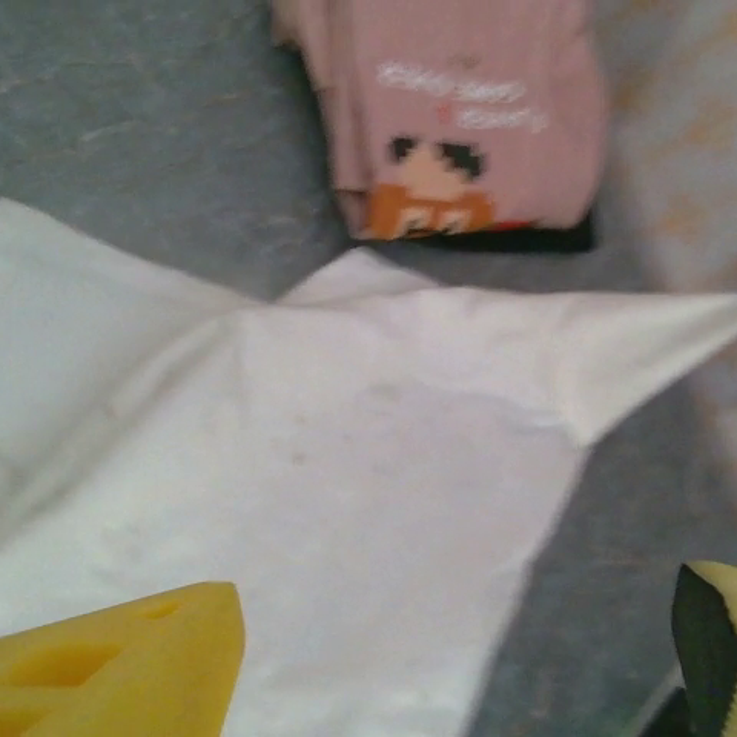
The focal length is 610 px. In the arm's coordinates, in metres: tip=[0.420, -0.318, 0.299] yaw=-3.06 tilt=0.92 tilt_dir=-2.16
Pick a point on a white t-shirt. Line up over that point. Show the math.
White t-shirt: at (347, 461)
Spot straight below the gripper: (121, 536)
Error right in the image ≈ 0.132 m
Error up in the image ≈ 0.043 m
Image right, in the arm's axes = (cos(yaw), sin(yaw)) = (cos(-3.06), sin(-3.06)) = (-0.997, -0.082)
Image up, in the arm's axes = (-sin(yaw), cos(yaw)) = (0.082, -0.997)
Move = error right × image right + error up × image up = 0.132 × (-0.997, -0.082) + 0.043 × (0.082, -0.997) = (-0.128, -0.054) m
New position = tip + move = (0.420, -0.318) + (-0.128, -0.054) = (0.292, -0.372) m
Length of the move = √((-0.128)² + (-0.054)²) = 0.139 m
Lined up already (within 0.02 m)? 0.139 ≥ 0.02, so no
